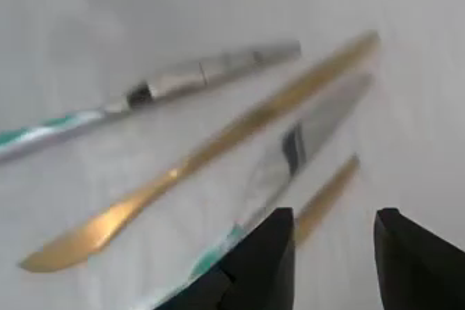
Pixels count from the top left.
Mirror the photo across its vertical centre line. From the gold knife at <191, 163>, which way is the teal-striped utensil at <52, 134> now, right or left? Right
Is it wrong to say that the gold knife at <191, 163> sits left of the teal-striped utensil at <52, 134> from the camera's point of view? Yes
